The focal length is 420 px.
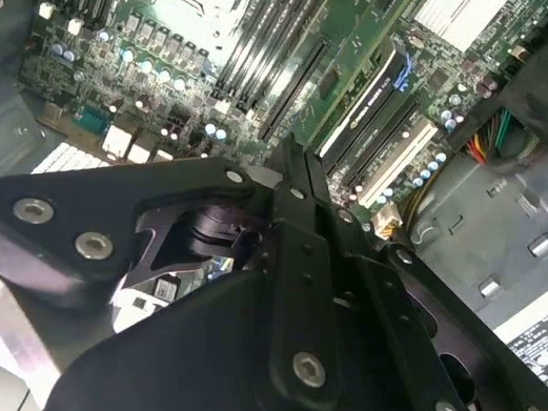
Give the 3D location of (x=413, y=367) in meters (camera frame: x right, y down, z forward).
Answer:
(0.025, 0.029, 0.076)

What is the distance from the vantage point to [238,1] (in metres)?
0.28

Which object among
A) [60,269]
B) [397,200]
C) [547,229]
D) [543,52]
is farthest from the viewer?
[397,200]

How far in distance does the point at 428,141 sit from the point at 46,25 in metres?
0.30

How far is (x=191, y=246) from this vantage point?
113 millimetres

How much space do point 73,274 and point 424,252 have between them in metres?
0.29

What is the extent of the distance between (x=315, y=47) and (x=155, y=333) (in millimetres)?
259

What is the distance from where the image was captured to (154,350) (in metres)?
0.07

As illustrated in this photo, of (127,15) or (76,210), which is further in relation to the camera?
(127,15)

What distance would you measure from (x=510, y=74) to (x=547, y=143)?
0.279ft

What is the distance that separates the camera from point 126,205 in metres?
0.09

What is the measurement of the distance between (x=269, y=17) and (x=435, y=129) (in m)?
0.15

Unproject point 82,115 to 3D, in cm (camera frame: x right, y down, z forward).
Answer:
(-15.2, -7.2, 32.5)

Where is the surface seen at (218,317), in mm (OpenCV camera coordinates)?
(-10, 20, 76)

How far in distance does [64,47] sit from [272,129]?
16.5cm

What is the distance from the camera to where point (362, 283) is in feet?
0.32

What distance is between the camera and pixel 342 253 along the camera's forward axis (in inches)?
4.45

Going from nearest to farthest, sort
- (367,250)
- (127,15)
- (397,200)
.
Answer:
1. (367,250)
2. (127,15)
3. (397,200)

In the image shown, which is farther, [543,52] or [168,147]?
[168,147]

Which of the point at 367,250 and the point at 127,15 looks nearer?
the point at 367,250

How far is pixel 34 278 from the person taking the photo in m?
0.07

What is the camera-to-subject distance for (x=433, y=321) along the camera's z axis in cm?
11.1

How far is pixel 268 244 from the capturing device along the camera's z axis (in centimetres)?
10.1
